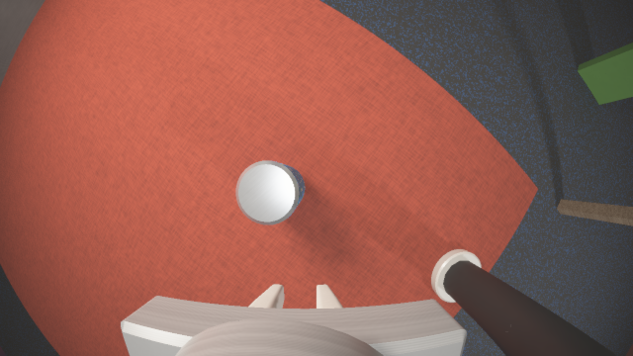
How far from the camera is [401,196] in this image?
1.250 ft

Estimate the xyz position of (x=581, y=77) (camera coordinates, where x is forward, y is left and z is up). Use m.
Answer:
(1.010, -1.723, 0.654)

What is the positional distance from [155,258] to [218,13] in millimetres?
442

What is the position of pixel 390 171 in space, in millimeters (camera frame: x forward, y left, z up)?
(381, -109, 9)

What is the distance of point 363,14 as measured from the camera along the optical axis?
1.022m

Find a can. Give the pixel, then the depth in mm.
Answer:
(269, 192), 260 mm

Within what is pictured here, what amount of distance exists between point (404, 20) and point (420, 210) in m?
1.033

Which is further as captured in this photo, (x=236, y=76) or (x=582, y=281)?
(x=582, y=281)

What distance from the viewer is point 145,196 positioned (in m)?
0.385

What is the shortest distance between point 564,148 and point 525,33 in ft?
2.271

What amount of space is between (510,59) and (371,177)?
4.203 ft

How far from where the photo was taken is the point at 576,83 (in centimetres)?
101.2

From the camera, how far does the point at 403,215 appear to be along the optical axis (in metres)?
0.381

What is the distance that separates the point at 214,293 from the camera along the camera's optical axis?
0.385 metres

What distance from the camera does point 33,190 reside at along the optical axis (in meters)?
0.388

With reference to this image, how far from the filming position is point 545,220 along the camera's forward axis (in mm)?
1025
